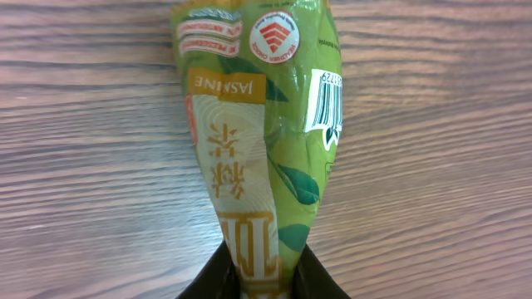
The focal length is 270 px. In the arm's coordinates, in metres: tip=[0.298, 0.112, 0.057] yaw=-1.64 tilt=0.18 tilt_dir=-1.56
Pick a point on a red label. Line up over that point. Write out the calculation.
Red label: pixel (189, 96)
Going straight down, the gripper lands at: (243, 165)
Gap right in the picture ~ -0.020 m
Gap up in the picture ~ 0.053 m
Picture right, in the arm's axes = (cos(yaw), sin(yaw)) = (cos(-1.64), sin(-1.64)) = (-0.069, -0.998)
Picture up, in the arm's axes = (-sin(yaw), cos(yaw)) = (0.998, -0.069)
Move = gap right * picture right + gap up * picture up = -0.020 * (-0.069, -0.998) + 0.053 * (0.998, -0.069) = (0.054, 0.016) m
Goal = tip + move = (0.298, 0.112) + (0.054, 0.016) = (0.352, 0.128) m
Length of the move = sqrt(0.054**2 + 0.016**2) = 0.056 m
Lined up already (within 0.02 m)? 0.056 >= 0.02, so no
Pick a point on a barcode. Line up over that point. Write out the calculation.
Barcode: pixel (324, 112)
Going straight down, the gripper lands at: (243, 165)
Gap right in the picture ~ 0.016 m
Gap up in the picture ~ 0.049 m
Picture right, in the arm's axes = (cos(yaw), sin(yaw)) = (cos(-1.64), sin(-1.64)) = (-0.069, -0.998)
Picture up, in the arm's axes = (-sin(yaw), cos(yaw)) = (0.998, -0.069)
Move = gap right * picture right + gap up * picture up = 0.016 * (-0.069, -0.998) + 0.049 * (0.998, -0.069) = (0.048, -0.019) m
Goal = tip + move = (0.298, 0.112) + (0.048, -0.019) = (0.346, 0.093) m
Length of the move = sqrt(0.048**2 + (-0.019)**2) = 0.052 m
Lined up already (within 0.02 m)? 0.052 >= 0.02, so no
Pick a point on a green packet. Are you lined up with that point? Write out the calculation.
Green packet: pixel (258, 46)
Going straight down, the gripper lands at: (243, 165)
Gap right in the picture ~ -0.002 m
Gap up in the picture ~ 0.066 m
Picture right, in the arm's axes = (cos(yaw), sin(yaw)) = (cos(-1.64), sin(-1.64)) = (-0.069, -0.998)
Picture up, in the arm's axes = (-sin(yaw), cos(yaw)) = (0.998, -0.069)
Move = gap right * picture right + gap up * picture up = -0.002 * (-0.069, -0.998) + 0.066 * (0.998, -0.069) = (0.066, -0.003) m
Goal = tip + move = (0.298, 0.112) + (0.066, -0.003) = (0.364, 0.109) m
Length of the move = sqrt(0.066**2 + (-0.003)**2) = 0.066 m
Lined up (within 0.02 m)? 0.066 >= 0.02, so no
